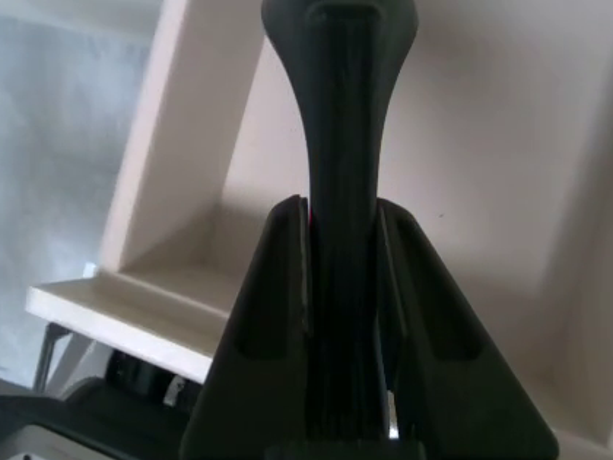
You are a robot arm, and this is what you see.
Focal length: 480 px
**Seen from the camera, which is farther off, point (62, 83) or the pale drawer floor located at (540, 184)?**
Point (62, 83).

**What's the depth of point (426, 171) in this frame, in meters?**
0.433 meters.

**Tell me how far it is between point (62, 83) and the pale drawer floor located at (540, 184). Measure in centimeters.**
92.3 centimeters.

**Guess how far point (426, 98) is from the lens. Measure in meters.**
0.429 meters.

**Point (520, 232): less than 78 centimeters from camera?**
Yes.

